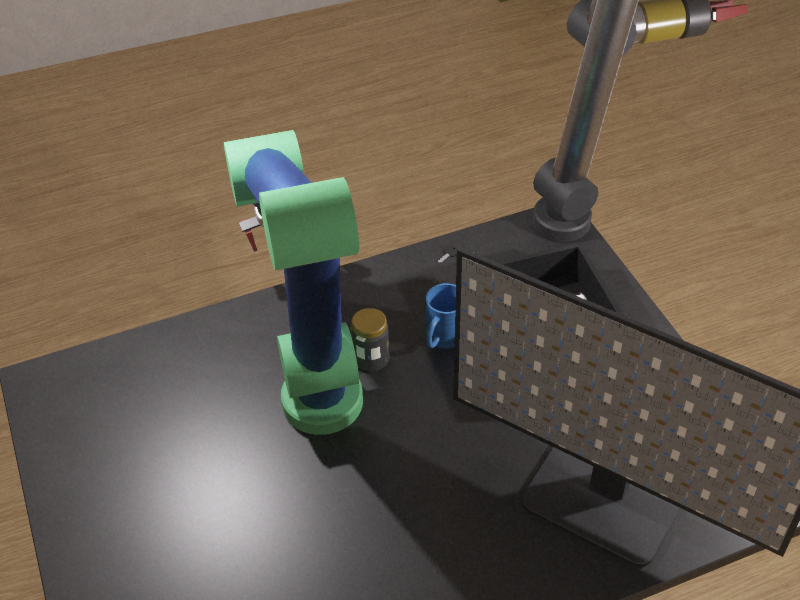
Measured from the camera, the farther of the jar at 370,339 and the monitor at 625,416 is the jar.
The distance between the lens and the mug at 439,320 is 6.2 feet.
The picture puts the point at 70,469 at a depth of 5.9 feet.
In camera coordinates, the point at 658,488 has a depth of 5.3 feet.
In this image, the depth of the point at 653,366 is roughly 4.8 feet.
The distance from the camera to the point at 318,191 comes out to 4.7 feet.
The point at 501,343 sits 5.3 feet from the camera.
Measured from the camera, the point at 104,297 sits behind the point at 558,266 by 4.0 feet.
